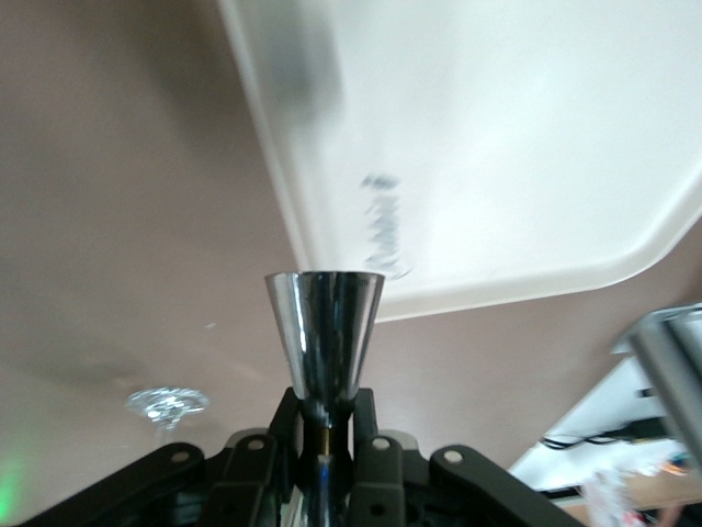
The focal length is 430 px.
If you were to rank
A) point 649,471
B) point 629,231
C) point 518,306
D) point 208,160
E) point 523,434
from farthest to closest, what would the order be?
1. point 649,471
2. point 523,434
3. point 518,306
4. point 629,231
5. point 208,160

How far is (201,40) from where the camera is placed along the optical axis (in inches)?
5.57

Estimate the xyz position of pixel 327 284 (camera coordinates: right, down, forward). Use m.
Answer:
(-0.008, 0.005, 0.120)

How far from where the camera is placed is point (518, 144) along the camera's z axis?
192 millimetres

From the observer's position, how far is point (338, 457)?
0.430 ft

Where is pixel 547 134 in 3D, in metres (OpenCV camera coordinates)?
(0.087, -0.060, 0.189)

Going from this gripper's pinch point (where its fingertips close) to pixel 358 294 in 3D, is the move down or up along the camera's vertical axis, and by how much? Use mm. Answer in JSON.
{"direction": "up", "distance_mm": 55}

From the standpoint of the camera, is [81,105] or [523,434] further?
[523,434]

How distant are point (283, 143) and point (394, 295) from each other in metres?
0.14

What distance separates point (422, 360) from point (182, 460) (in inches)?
11.60

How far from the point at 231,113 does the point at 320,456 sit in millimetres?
128

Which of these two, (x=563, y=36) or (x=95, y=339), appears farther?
(x=95, y=339)

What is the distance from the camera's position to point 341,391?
13.0 centimetres

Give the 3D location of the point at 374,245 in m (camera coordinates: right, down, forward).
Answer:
(0.011, -0.013, 0.237)

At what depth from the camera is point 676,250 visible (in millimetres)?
281

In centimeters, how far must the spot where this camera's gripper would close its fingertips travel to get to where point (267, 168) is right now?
11.3

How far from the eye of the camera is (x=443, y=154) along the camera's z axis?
0.19 metres

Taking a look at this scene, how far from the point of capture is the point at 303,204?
204 millimetres

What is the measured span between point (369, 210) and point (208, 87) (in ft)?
0.30

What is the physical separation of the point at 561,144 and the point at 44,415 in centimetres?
46.0

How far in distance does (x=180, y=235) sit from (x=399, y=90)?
12.9cm

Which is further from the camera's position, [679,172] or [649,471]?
[649,471]

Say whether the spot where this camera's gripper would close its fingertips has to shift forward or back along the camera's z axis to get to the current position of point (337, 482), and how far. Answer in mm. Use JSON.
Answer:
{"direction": "back", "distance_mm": 35}

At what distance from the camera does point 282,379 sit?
0.38m

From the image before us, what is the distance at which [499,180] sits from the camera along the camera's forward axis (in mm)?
209

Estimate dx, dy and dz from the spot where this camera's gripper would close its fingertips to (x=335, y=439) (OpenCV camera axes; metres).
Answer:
(0.004, -0.009, -0.033)

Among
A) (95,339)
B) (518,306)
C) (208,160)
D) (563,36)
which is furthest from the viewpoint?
(518,306)
